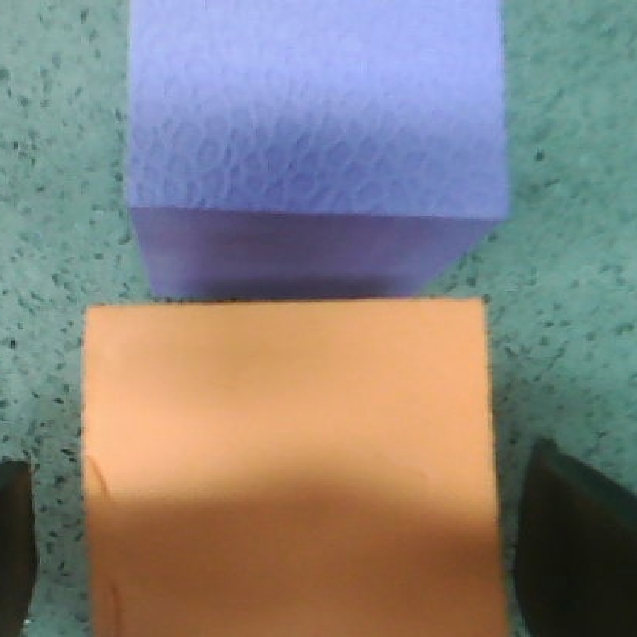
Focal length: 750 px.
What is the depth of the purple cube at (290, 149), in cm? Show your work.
Real size ≈ 5.9 cm
Edge pixels: (129, 149), (504, 149)
Apparent size = 504 − 129 = 375 px
Depth = focal length × real size ÷ apparent size = 750 × 5.9 ÷ 375 = 11.8 cm
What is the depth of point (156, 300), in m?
0.17
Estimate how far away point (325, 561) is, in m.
0.11
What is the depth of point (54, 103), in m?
0.18
